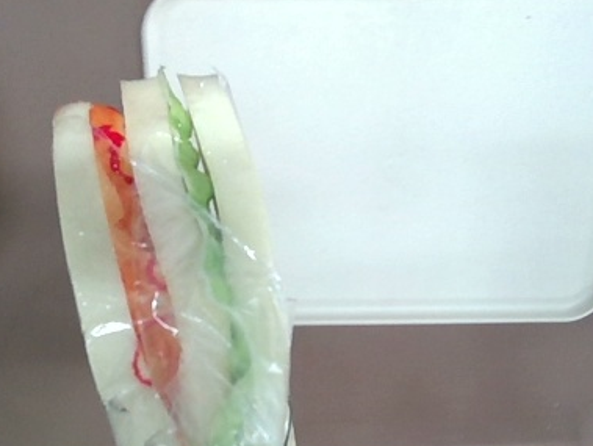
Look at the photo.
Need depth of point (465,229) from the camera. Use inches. 19.9 inches
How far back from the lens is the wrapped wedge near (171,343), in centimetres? 11.4 centimetres
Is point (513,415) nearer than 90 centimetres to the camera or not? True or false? True
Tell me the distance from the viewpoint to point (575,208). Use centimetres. 50.5 centimetres
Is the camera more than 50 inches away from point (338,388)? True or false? False
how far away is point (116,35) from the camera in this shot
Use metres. 0.452 metres
